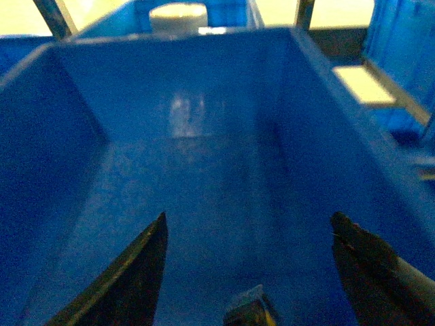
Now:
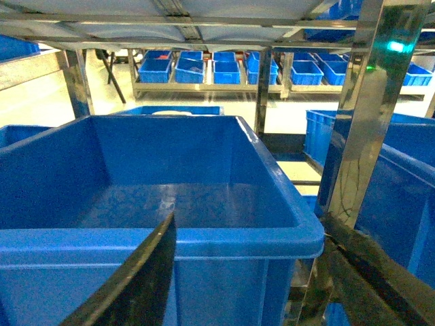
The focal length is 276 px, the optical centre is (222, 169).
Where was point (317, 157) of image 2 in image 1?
[387, 66]
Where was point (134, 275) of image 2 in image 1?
on the gripper
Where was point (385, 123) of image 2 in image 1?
out of view
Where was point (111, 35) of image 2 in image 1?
out of view
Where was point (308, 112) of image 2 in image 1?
out of view
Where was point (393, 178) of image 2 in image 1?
out of view
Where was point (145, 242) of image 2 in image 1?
on the gripper
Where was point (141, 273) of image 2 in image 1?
on the gripper
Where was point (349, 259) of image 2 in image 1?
on the gripper
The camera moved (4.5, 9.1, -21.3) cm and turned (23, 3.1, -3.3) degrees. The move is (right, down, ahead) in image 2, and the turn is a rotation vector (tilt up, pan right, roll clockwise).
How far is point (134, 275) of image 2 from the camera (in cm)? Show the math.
Same point in image 1: it moves with the camera, so can't triangulate
Depth ≈ 7.1 cm
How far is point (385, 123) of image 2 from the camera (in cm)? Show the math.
Same point in image 1: out of view, so can't triangulate
Depth ≈ 26.9 cm
